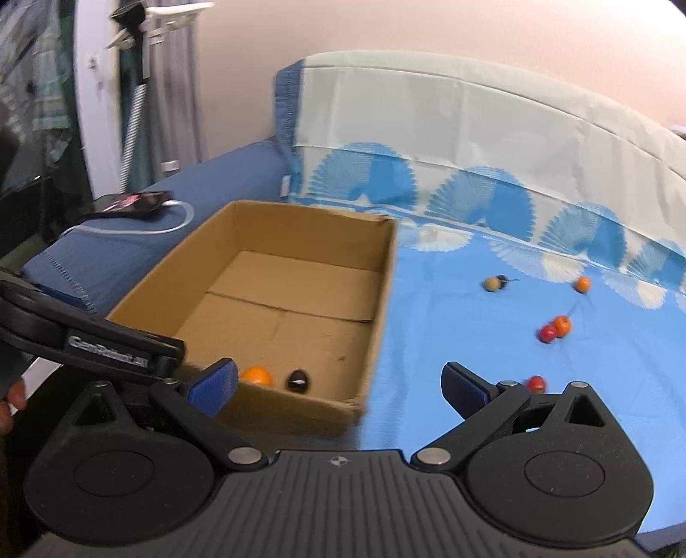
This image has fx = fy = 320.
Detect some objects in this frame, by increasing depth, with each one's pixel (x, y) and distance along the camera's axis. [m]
black electronic device: [524, 474]; 0.046 m
orange fruit: [256, 375]; 0.324 m
dark purple fruit: [297, 382]; 0.338 m
red fruit: [537, 384]; 0.358 m
black electronic device: [142, 204]; 0.419 m
red fruit: [547, 333]; 0.442 m
orange fruit: [562, 324]; 0.449 m
brown cardboard box: [299, 294]; 0.493 m
orange fruit: [582, 284]; 0.538 m

